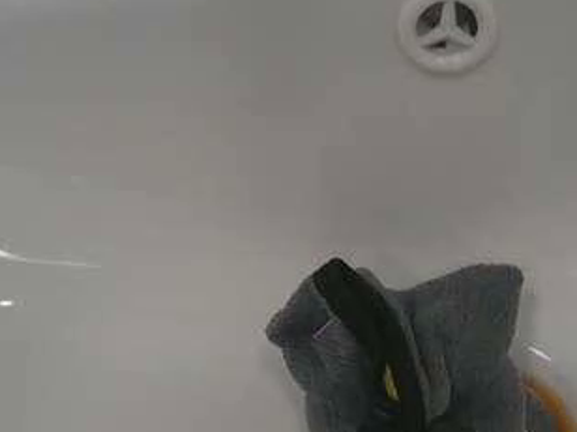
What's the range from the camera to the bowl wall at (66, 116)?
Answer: 25.9 centimetres
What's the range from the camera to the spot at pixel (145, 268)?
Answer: 27.8 centimetres
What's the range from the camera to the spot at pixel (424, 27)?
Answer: 22.1 centimetres
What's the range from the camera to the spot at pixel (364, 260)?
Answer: 26.6 centimetres
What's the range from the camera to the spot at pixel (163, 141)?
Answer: 25.9 centimetres
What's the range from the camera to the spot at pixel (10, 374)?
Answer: 27.9 centimetres
